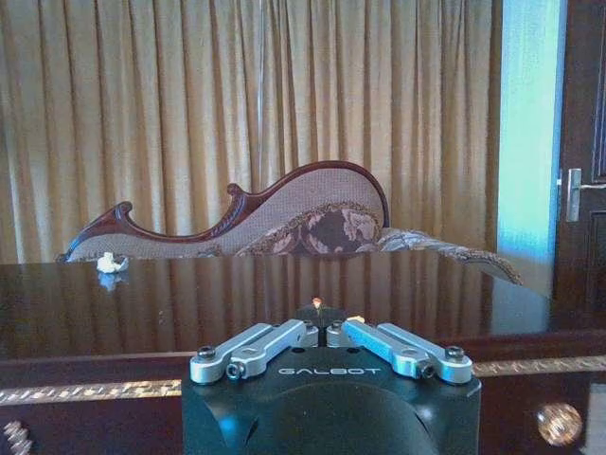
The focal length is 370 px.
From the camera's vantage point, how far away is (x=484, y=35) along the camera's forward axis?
2.477m

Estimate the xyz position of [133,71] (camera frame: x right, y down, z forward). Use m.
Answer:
(-1.035, -0.994, 2.307)

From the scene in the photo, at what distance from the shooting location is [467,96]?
253.9 centimetres

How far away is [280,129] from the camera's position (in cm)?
242.2

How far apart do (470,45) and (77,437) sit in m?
2.943

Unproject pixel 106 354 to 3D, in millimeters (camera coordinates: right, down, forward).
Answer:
(-176, 114, 337)

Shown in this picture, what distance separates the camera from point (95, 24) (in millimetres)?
2255

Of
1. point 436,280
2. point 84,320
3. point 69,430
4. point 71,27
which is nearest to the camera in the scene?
point 69,430

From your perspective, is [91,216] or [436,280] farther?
[91,216]

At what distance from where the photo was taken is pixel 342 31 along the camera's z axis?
7.940ft

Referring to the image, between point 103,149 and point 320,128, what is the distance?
1.401 meters

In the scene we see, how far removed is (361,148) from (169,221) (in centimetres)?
136.2

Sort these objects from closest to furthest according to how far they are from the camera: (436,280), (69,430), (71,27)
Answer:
(69,430), (436,280), (71,27)

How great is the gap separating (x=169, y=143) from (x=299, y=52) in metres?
1.024

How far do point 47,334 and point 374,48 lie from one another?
2554mm

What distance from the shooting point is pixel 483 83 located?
8.210 ft

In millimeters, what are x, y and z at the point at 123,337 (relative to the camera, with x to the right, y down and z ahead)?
(-175, 108, 367)

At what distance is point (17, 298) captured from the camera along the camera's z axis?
50.6cm

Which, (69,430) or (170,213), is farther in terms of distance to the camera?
(170,213)

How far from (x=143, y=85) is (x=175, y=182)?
63.1cm

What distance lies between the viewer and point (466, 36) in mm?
2495

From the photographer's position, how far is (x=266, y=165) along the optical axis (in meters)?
2.407
